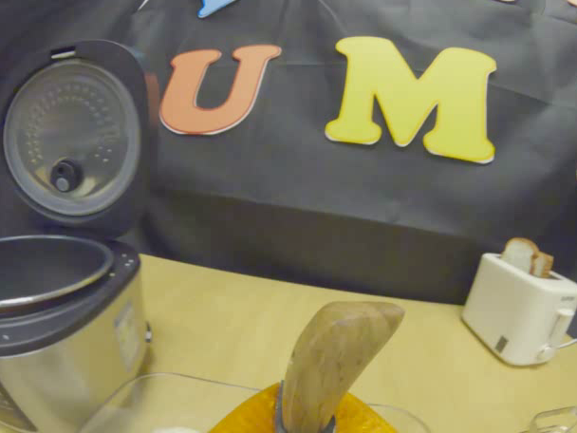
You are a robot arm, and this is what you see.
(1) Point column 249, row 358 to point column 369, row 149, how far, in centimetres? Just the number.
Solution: 52.4
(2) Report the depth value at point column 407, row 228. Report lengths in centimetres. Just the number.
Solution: 62.7
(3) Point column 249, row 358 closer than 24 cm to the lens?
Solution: no
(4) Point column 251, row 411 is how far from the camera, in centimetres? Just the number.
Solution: 9.8
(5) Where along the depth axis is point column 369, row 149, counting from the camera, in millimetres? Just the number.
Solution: 652
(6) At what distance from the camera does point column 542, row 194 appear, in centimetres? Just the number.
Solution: 51.0
